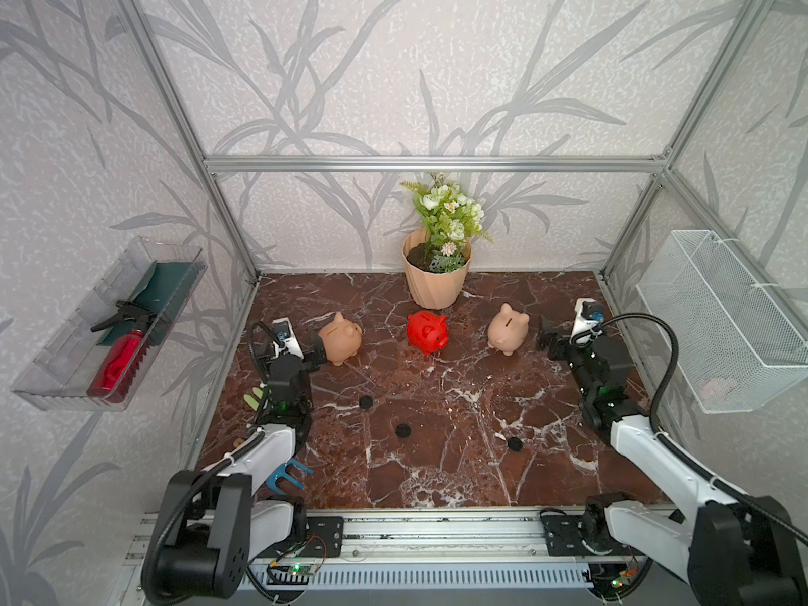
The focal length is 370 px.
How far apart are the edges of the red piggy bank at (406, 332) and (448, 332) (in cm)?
11.1
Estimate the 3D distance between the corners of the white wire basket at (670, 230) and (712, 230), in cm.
9.3
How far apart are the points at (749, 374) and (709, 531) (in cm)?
33.2
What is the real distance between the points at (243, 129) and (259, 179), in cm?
13.3
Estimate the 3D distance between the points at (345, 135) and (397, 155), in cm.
13.7
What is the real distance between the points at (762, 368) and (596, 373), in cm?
24.7
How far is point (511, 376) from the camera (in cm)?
98.8
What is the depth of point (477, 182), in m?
1.03
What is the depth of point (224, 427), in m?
0.90
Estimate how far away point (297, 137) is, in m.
0.93
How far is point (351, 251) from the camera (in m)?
1.22
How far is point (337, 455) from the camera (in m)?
0.86
